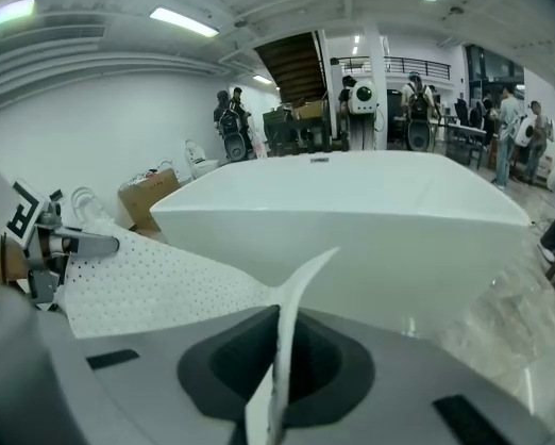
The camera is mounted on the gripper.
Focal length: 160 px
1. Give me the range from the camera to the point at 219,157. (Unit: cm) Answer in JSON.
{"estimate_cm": 392.1}
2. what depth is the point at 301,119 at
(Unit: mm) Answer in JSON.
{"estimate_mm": 2695}
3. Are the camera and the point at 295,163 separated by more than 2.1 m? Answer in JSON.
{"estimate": false}
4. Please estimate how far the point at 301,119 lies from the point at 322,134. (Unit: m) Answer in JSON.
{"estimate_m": 0.541}
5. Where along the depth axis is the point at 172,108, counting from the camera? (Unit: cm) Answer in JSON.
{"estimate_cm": 249.5}
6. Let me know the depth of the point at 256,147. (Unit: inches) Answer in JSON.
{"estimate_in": 40.1}
